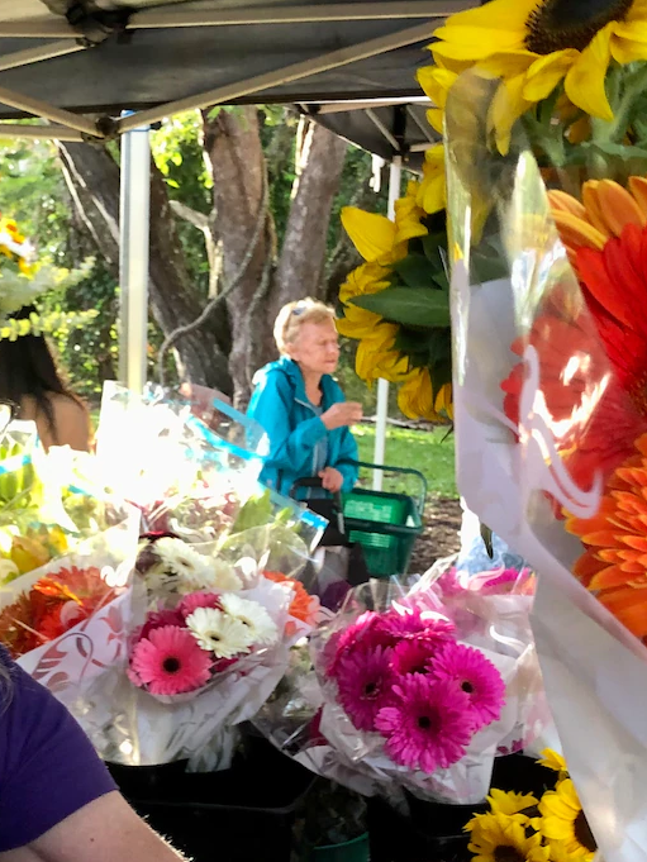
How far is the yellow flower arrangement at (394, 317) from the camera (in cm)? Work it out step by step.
Opposite edges: (411, 184), (417, 419)
True size ~ 15.7 cm
Apparent size = sqrt((417 - 411)**2 + (419 - 184)**2) = 235 px
Focal length ~ 1170 px
Depth = focal length * true size / apparent size = 1170 * 15.7 / 235 = 78.2 cm
